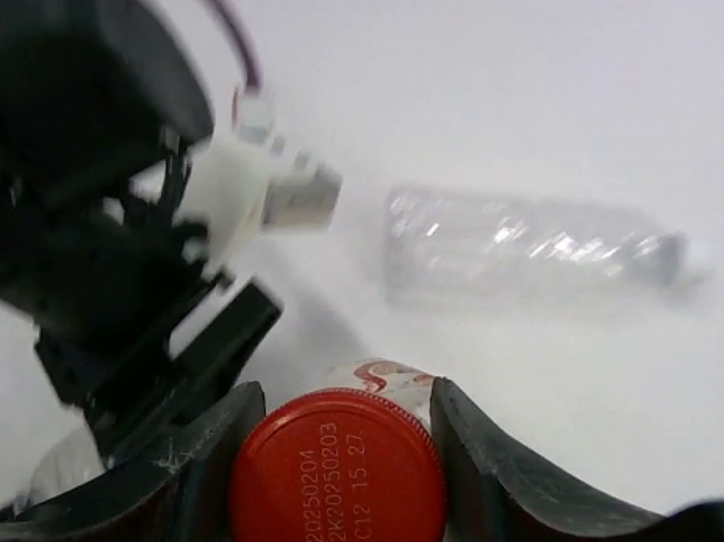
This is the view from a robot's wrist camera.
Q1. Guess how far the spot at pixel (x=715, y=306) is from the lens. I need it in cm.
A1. About 41.2 cm.

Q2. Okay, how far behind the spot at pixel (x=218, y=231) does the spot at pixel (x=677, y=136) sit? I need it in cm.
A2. The spot at pixel (x=677, y=136) sits 19.7 cm further back.

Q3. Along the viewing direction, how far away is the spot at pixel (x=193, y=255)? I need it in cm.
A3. It's roughly 27.2 cm from the lens.

